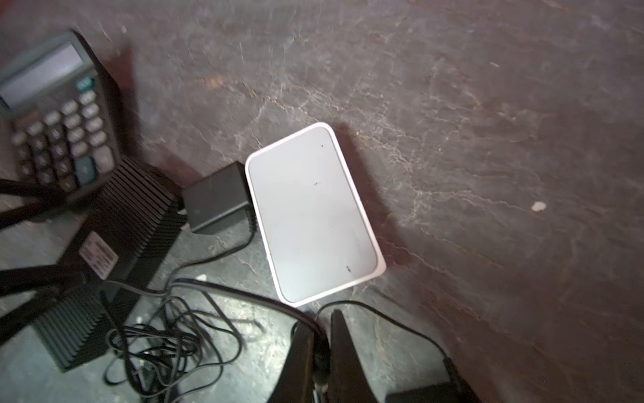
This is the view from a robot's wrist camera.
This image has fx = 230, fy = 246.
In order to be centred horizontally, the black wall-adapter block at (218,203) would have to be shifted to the right.
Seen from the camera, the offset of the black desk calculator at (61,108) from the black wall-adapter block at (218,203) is 179 millimetres to the left, 85 millimetres up and 58 millimetres forward.
